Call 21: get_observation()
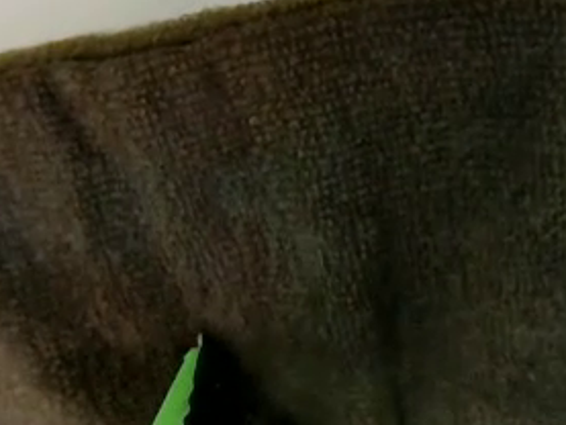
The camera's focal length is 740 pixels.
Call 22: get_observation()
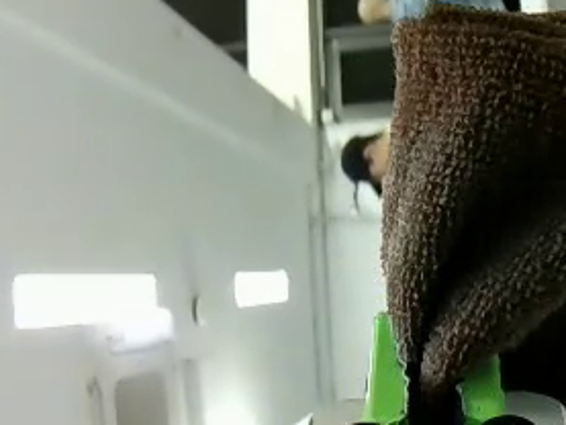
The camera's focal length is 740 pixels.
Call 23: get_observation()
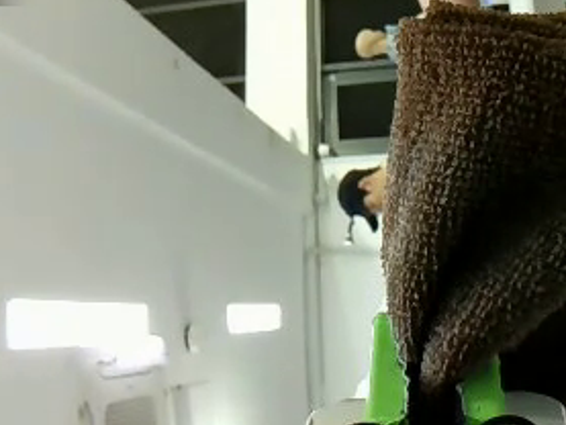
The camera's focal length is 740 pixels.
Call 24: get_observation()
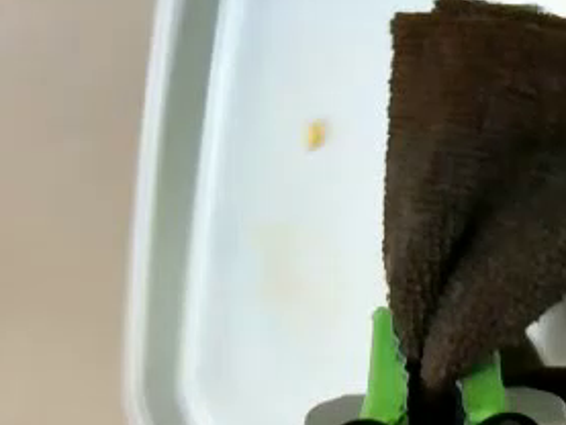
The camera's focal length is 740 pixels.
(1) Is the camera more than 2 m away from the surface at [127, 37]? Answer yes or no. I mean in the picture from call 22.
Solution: Yes.
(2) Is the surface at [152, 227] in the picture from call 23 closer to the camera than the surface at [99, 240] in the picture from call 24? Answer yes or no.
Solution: No.
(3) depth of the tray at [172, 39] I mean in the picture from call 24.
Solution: 0.330 m.
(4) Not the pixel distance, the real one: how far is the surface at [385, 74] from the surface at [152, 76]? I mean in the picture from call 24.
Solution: 0.112 m.
